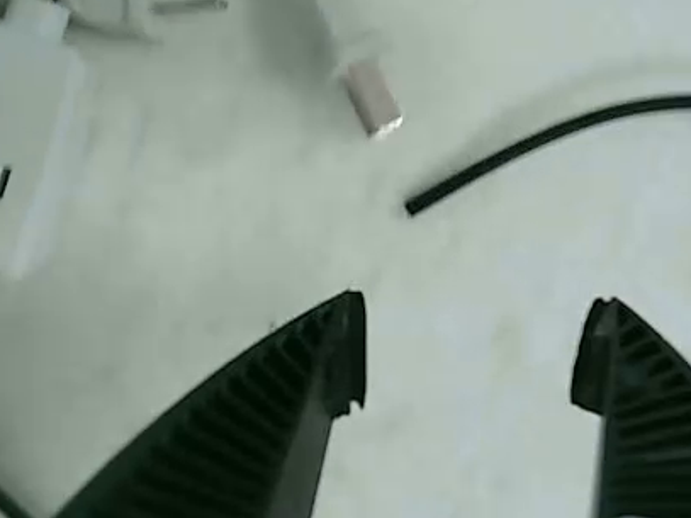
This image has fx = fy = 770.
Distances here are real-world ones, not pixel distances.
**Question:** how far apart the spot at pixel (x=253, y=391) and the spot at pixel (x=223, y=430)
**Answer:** 0.9 centimetres.

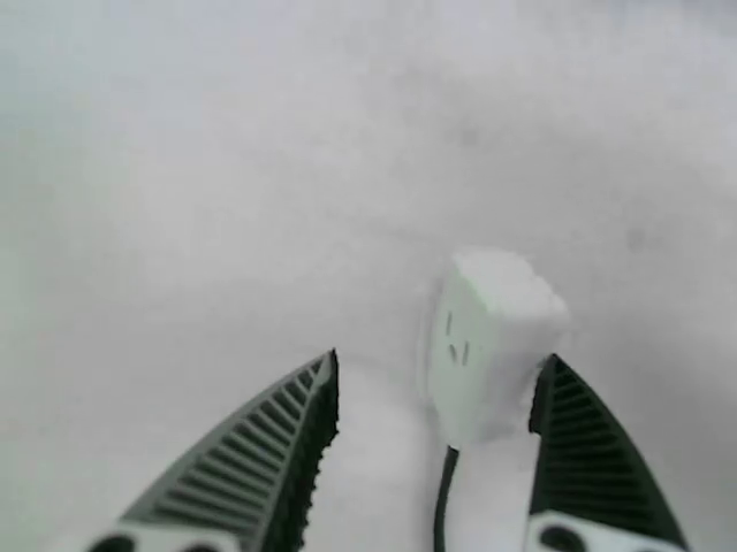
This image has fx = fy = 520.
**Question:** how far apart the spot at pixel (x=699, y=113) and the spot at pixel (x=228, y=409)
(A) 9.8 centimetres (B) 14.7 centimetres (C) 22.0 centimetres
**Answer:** B

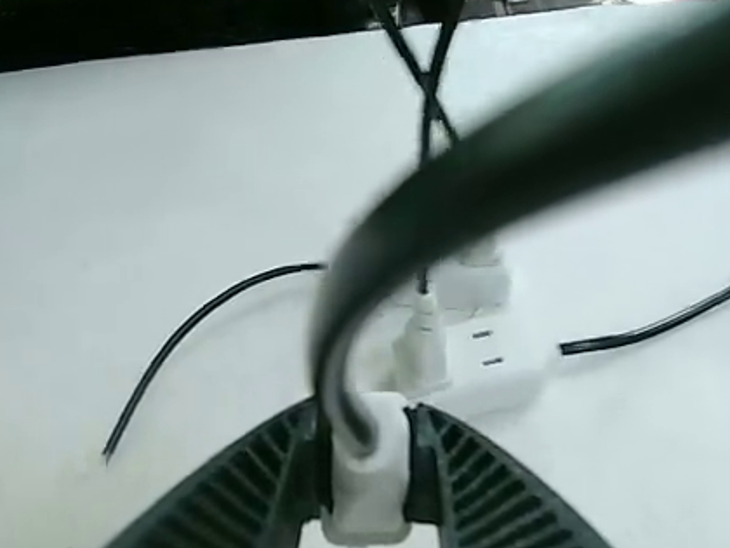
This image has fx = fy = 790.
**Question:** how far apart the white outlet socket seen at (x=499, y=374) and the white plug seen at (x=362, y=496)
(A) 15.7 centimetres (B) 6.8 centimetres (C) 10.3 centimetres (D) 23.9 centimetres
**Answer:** A

